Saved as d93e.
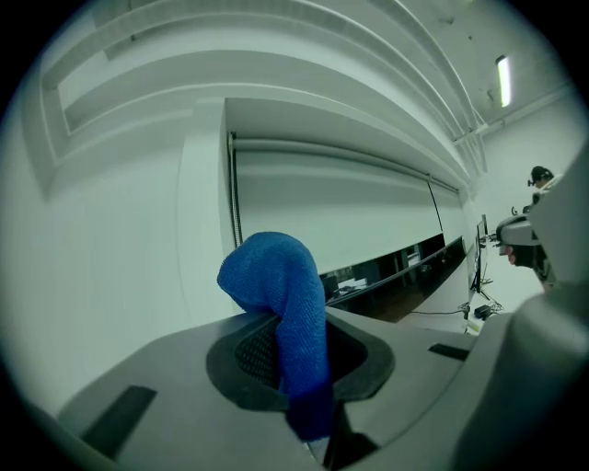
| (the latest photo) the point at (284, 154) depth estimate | 593 mm. |
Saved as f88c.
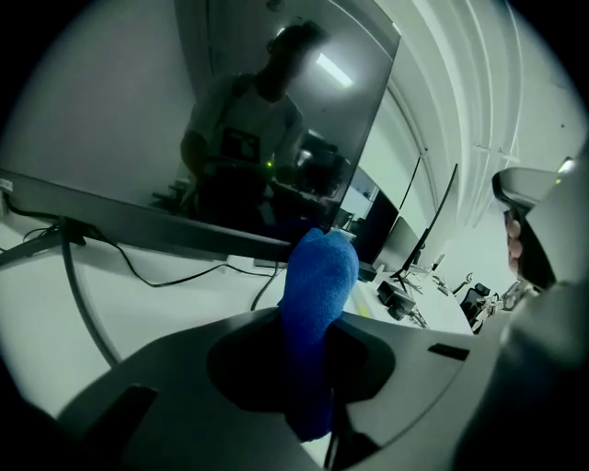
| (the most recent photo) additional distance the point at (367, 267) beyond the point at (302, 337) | 252 mm. |
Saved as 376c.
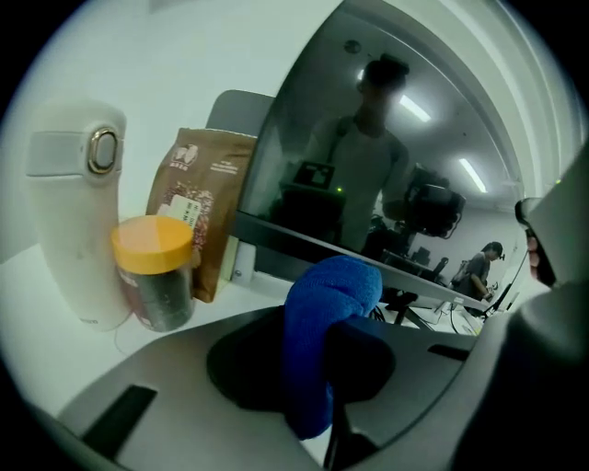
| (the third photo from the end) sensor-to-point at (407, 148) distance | 699 mm. |
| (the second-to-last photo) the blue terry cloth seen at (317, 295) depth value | 81 mm. |
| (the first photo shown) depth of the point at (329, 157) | 677 mm. |
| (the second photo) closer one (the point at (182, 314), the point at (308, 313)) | The point at (308, 313). |
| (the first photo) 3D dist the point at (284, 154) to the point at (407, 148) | 840 mm. |
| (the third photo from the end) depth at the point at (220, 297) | 238 mm. |
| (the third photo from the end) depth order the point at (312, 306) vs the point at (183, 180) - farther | The point at (183, 180). |
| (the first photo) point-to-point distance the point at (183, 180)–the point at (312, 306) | 355 mm. |
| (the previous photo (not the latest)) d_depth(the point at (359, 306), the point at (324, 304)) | 180 mm. |
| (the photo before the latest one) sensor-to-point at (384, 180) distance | 762 mm. |
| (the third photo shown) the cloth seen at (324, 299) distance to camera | 77 mm. |
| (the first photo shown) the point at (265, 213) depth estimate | 518 mm. |
